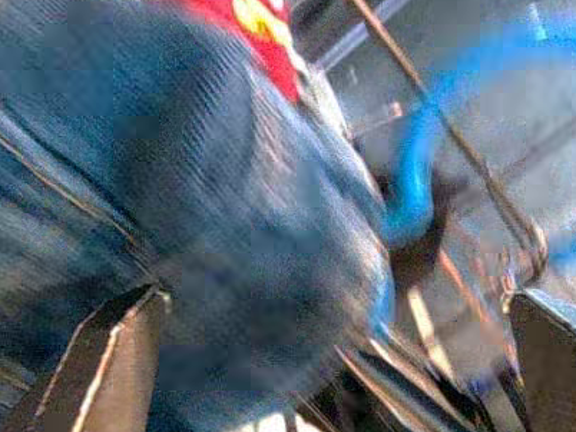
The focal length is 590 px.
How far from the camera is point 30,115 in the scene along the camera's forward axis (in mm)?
96

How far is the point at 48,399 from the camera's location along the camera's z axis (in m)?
0.073

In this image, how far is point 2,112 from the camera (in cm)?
9.5

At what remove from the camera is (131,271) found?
0.350 ft

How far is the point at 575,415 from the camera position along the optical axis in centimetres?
8.3

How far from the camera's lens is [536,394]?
0.097 meters

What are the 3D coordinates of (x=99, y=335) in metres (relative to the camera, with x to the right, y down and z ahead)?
(-0.027, 0.017, 0.083)

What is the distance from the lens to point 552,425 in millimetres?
91

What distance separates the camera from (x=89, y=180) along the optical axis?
0.100 m

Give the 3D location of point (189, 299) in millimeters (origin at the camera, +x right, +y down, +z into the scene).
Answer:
(-18, 15, 107)

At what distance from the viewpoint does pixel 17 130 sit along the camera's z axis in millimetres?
95
